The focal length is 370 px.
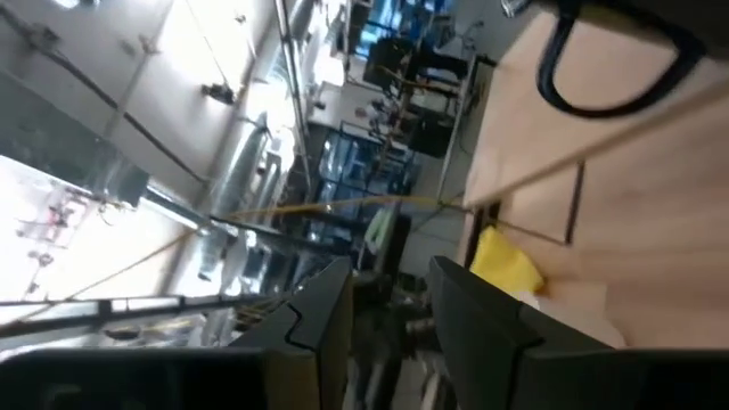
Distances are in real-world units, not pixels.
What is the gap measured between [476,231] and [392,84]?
330.1 cm

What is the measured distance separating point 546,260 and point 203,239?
12.957 ft

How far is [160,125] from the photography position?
9.925 feet

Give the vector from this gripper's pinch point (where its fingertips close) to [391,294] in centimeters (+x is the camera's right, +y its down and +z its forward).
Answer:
(3.7, 11.1, 43.8)

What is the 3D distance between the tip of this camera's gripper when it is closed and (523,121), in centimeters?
28.3

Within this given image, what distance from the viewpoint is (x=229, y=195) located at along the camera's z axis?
4098 mm

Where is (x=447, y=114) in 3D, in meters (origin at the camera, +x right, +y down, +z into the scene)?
(0.915, -0.972, 3.833)

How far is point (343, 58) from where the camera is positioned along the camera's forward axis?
448.7 centimetres

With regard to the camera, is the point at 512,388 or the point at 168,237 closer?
the point at 512,388

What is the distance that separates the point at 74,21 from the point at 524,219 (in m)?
2.603

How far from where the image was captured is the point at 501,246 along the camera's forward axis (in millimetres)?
566

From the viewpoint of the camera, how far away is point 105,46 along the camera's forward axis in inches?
90.00

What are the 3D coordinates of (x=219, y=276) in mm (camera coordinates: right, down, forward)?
(-1630, 799, 4267)

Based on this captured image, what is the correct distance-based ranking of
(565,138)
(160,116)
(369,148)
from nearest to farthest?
(565,138)
(160,116)
(369,148)

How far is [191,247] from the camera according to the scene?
12.427 feet

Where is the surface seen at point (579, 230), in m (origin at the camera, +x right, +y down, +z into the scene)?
(0.269, 0.028, 0.446)

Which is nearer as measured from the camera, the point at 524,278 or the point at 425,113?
the point at 524,278

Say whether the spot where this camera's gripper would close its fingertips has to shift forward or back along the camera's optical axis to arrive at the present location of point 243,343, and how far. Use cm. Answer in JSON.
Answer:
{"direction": "back", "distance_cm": 5.2}

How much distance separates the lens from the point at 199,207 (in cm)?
389.8

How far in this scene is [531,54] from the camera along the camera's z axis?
36.2 centimetres

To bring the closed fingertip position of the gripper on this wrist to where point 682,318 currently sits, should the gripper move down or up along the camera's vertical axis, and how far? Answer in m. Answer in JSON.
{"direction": "down", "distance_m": 0.069}

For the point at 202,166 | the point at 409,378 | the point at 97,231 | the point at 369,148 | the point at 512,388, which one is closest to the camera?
the point at 512,388

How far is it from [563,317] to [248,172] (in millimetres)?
4326

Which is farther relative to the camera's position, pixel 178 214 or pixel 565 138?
pixel 178 214

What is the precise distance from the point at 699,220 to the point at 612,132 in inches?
6.81

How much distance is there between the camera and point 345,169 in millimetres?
4653

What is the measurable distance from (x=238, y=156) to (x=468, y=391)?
4.289m
